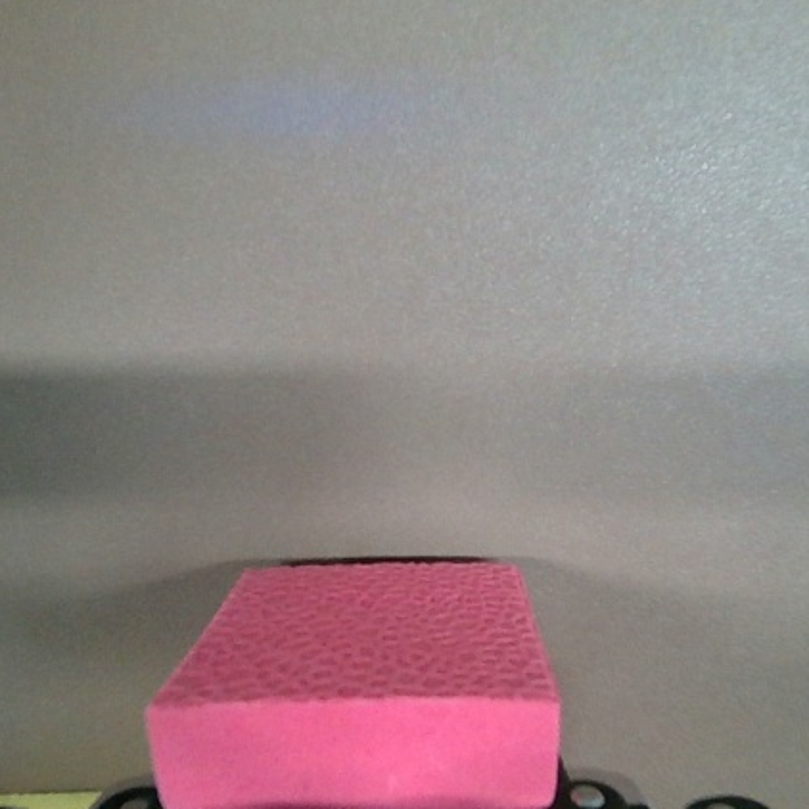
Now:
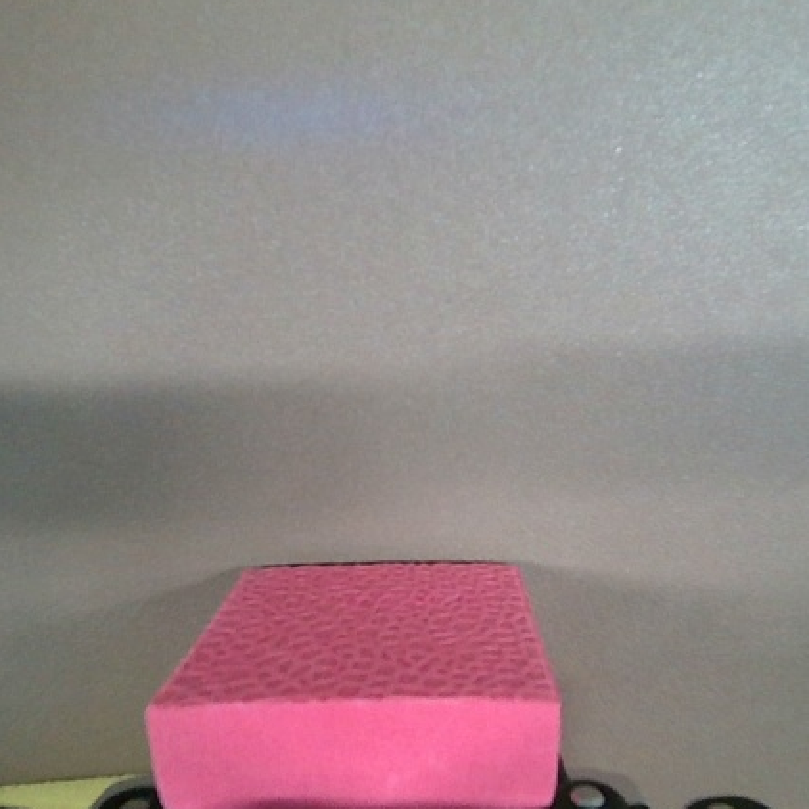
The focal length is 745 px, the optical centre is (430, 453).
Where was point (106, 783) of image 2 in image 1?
[107, 786]
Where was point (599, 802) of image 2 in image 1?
on the gripper
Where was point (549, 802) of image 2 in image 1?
on the gripper
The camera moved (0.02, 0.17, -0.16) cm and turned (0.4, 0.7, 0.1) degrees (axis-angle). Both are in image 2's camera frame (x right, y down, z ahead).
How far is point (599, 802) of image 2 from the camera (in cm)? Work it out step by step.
In image 1: it moves with the camera, so can't triangulate
Depth by eye ≈ 11.1 cm
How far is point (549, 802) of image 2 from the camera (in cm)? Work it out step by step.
In image 1: it moves with the camera, so can't triangulate
Depth by eye ≈ 10.8 cm
